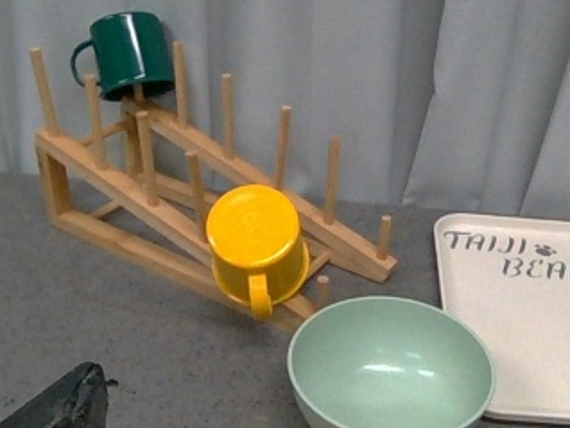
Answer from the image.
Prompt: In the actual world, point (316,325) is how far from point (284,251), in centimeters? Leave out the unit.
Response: 5.7

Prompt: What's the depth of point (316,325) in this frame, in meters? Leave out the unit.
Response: 0.495

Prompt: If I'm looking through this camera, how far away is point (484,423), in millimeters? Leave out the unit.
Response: 489

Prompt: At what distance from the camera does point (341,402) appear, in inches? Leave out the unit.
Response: 19.2

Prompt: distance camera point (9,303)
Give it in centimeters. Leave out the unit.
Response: 60.1

